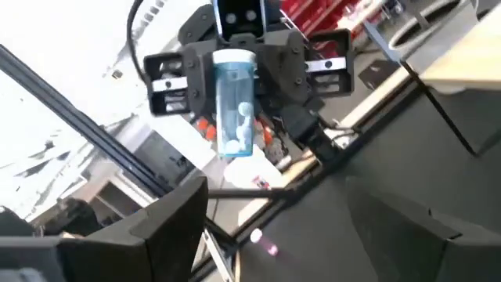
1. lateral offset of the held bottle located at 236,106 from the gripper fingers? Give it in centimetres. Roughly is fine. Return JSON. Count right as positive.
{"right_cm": -2}
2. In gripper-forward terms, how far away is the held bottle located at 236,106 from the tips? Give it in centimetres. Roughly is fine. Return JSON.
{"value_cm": 5}
